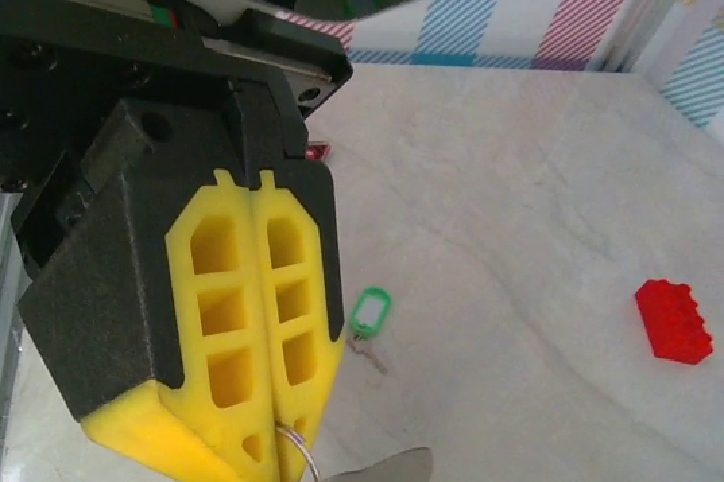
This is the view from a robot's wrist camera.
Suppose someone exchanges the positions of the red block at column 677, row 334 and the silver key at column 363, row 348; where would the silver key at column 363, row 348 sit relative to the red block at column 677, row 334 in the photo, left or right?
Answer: right
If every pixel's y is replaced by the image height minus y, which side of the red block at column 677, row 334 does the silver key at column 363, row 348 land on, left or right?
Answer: left
